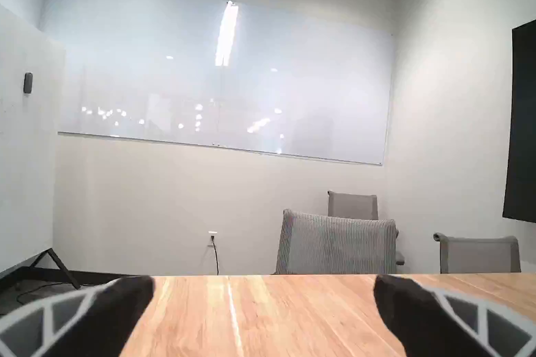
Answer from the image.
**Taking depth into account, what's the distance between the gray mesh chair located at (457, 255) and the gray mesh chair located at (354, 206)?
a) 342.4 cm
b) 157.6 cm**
b) 157.6 cm

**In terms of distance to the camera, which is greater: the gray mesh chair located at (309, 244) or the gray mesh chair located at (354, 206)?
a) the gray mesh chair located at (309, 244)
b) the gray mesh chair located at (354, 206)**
b) the gray mesh chair located at (354, 206)

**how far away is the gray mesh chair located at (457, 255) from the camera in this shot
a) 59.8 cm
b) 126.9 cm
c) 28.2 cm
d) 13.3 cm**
b) 126.9 cm

